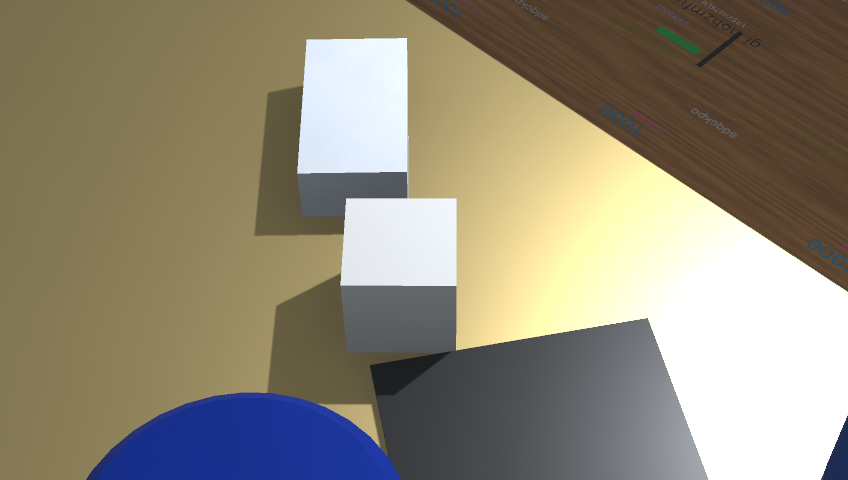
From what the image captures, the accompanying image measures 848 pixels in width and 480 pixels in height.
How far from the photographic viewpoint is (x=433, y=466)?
0.41 metres

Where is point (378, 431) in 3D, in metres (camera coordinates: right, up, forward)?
(-0.014, -0.060, 0.421)

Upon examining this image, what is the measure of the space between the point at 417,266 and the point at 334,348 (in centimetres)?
4.5

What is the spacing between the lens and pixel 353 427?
29.7 cm

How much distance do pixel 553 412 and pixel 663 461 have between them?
0.121 ft

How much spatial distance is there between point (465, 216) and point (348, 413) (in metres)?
0.09

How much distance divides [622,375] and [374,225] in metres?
0.09

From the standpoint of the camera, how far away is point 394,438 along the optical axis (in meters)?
0.42

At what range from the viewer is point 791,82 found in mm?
1457

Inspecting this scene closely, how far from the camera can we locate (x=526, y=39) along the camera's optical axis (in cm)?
150.7

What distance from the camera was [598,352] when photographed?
0.44 metres

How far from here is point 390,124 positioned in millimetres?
475

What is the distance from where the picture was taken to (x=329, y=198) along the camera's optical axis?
47.1 cm

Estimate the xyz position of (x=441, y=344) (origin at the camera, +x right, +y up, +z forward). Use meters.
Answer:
(0.006, -0.034, 0.437)

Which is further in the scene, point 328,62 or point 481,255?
point 328,62

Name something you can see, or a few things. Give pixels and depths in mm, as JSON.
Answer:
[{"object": "cube", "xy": [399, 275], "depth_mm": 416}]

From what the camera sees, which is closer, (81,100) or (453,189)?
(453,189)

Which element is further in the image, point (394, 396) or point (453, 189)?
point (453, 189)
